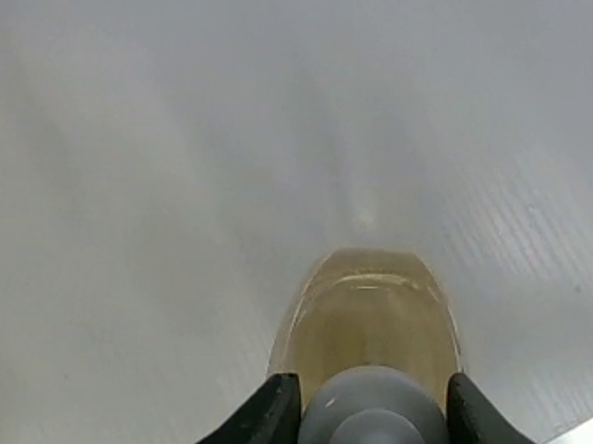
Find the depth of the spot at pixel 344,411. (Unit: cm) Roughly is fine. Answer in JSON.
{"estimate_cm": 13}
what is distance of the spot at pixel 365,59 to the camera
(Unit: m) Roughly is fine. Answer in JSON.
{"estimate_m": 0.34}
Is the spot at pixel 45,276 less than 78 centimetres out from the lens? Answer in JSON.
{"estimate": true}
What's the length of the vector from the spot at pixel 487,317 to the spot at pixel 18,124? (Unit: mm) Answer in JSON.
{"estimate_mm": 239}
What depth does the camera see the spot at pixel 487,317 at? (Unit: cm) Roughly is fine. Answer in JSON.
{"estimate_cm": 32}
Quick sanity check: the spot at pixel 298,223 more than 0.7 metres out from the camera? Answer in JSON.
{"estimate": false}
